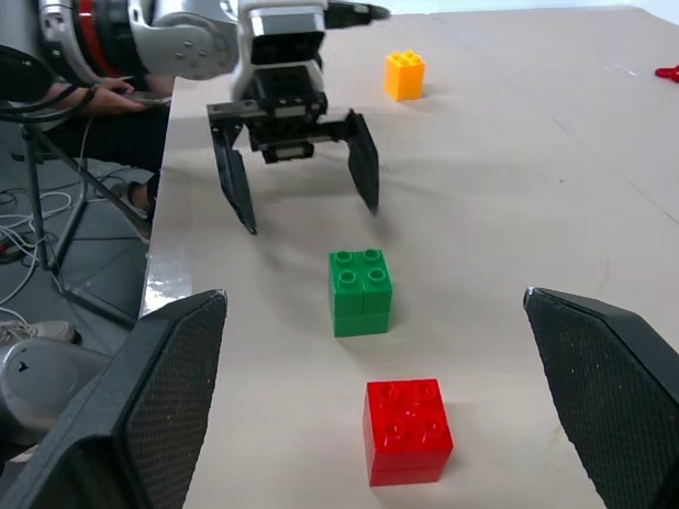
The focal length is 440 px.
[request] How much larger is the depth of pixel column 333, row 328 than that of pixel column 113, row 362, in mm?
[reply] Around 176 mm, I think.
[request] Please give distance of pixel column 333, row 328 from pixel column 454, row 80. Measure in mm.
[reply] Around 377 mm, point to point.
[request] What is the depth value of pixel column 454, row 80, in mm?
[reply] Depth: 499 mm.
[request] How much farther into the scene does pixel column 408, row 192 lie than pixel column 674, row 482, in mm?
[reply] 272 mm behind.
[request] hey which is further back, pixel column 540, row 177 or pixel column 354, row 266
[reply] It would be pixel column 540, row 177.
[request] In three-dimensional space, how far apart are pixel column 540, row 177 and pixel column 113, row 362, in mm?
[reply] ~357 mm
